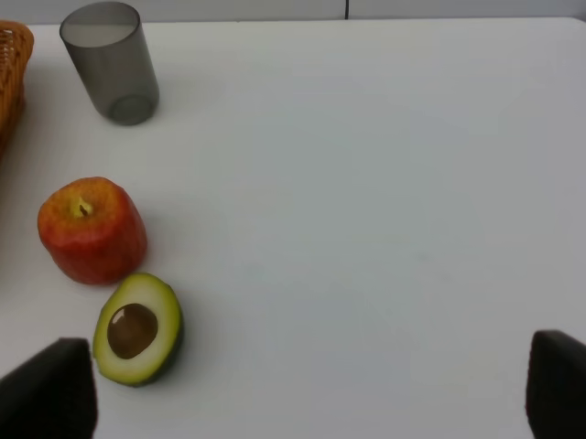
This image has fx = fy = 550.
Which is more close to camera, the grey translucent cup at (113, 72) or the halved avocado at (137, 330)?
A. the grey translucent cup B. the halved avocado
B.

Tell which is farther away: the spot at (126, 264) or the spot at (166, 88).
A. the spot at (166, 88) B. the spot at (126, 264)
A.

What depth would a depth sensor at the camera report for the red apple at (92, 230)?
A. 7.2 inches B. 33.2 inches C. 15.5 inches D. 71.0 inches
C.

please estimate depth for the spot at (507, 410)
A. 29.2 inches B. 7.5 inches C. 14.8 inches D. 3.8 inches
C.

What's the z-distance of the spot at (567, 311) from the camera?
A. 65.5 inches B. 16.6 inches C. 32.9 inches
B.

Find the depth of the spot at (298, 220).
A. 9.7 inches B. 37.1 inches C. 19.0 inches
C.

